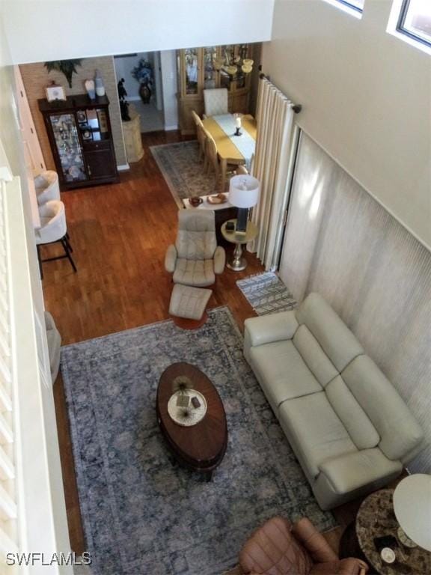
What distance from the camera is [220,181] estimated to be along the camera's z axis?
7.98 metres

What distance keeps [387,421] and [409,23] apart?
3.14 m

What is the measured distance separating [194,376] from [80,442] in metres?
1.32

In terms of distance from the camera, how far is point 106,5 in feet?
13.9

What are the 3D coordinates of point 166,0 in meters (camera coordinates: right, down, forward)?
(-0.49, -2.86, 4.39)

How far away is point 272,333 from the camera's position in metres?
4.87

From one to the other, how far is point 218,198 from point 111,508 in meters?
4.32

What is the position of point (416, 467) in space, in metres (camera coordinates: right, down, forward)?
(1.87, 1.68, 4.11)

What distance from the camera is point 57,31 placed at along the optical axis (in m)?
4.27

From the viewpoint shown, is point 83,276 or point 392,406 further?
point 83,276

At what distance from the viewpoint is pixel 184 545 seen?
378cm

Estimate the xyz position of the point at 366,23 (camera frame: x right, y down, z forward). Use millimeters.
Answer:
(1196, -2092, 3496)

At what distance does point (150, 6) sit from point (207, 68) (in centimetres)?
494

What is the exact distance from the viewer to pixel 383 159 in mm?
3605

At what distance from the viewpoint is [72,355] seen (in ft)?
17.1

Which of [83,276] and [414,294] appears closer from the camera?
[414,294]

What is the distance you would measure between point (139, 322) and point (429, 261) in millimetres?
3480

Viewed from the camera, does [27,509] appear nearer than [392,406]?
Yes

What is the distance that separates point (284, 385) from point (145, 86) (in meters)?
8.63

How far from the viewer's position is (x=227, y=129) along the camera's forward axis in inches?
333

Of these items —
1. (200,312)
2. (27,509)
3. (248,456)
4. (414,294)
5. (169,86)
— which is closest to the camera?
(27,509)

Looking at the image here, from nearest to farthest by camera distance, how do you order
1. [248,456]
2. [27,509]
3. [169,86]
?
1. [27,509]
2. [248,456]
3. [169,86]

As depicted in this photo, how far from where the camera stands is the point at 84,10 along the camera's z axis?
13.9 ft
